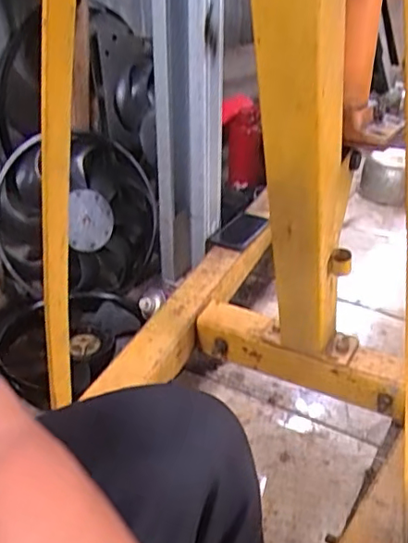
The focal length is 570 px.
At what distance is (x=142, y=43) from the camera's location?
122.5 cm

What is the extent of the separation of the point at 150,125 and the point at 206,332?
22.55 inches

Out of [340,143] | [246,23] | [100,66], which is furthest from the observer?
[246,23]

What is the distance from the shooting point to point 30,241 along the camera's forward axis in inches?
43.77

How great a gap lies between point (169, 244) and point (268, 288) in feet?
0.84

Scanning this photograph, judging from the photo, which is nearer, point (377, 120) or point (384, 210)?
point (377, 120)

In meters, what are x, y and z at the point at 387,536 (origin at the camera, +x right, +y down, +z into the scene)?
(0.206, 0.299, 0.612)

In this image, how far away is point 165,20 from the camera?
3.330 feet

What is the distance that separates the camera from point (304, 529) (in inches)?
31.48

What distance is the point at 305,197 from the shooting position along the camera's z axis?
63.2cm

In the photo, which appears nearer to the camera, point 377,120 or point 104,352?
point 377,120

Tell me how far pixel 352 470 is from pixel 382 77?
6.161 ft

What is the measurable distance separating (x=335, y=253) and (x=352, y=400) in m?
0.27

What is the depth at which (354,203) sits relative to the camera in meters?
1.66

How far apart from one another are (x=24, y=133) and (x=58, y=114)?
66.2 cm

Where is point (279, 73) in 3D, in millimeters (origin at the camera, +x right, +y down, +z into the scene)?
(76, -197, 570)

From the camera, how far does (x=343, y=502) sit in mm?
829

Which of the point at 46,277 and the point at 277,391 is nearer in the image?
the point at 46,277

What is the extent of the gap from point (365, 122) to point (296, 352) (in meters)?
0.39

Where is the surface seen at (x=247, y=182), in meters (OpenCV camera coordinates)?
(0.124, -0.247, 1.595)

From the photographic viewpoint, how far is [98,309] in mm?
1152

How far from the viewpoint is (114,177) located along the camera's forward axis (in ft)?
4.03

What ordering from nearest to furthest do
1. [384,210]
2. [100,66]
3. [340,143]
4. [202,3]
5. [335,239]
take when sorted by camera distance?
[340,143], [335,239], [202,3], [100,66], [384,210]
